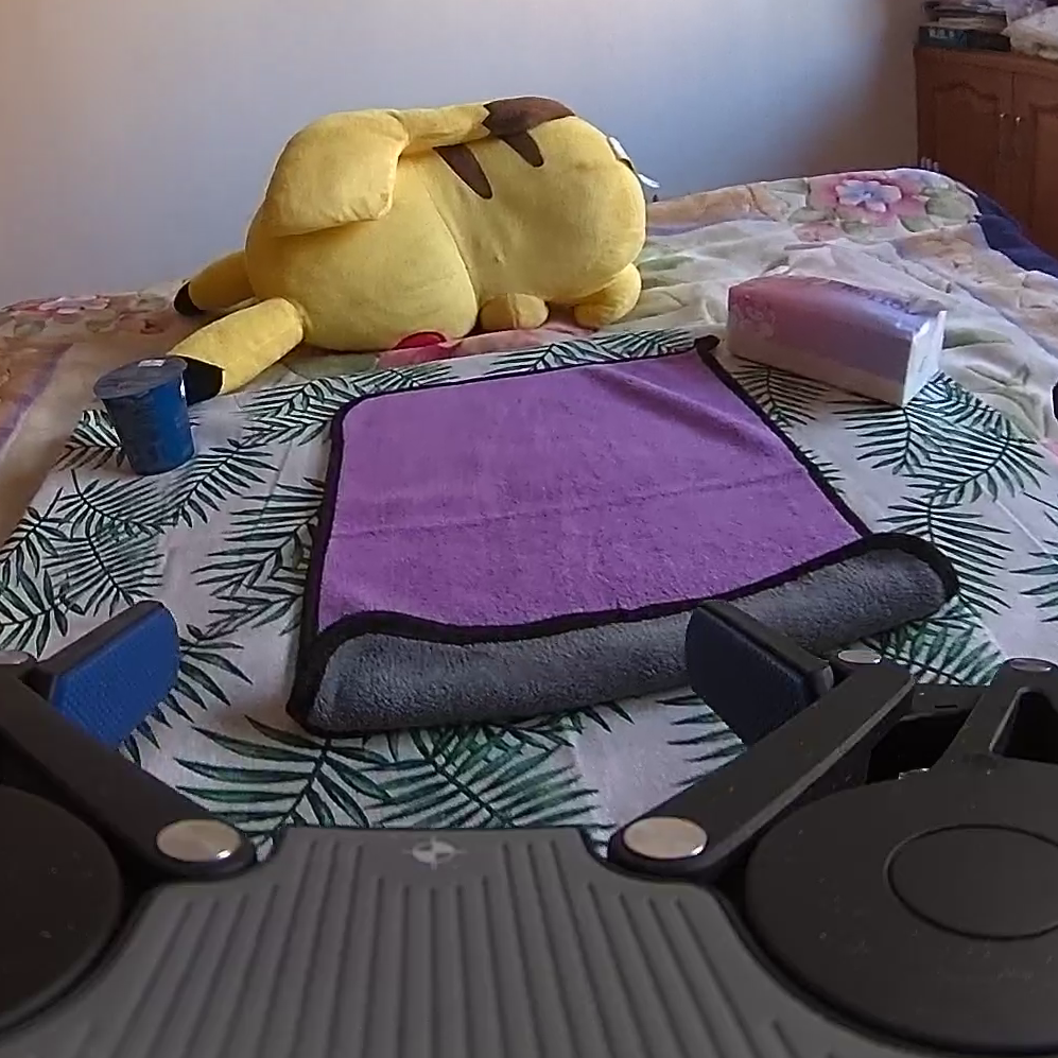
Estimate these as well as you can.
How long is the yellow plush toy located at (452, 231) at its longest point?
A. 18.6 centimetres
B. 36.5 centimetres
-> B. 36.5 centimetres
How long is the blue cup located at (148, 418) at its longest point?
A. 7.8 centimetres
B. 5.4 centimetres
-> A. 7.8 centimetres
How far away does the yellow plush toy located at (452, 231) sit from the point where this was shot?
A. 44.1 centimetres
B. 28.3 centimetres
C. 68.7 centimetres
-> C. 68.7 centimetres
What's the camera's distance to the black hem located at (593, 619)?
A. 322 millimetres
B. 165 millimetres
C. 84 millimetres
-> A. 322 millimetres
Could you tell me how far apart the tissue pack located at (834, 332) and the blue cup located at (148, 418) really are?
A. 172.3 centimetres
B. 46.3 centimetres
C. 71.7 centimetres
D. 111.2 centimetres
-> B. 46.3 centimetres
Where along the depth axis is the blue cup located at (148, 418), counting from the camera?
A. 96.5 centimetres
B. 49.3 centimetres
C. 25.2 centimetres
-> B. 49.3 centimetres
